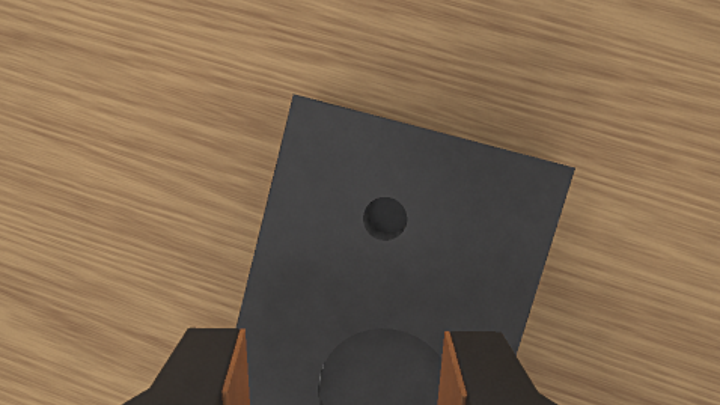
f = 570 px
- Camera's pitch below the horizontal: 81 degrees
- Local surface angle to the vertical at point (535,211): 90 degrees
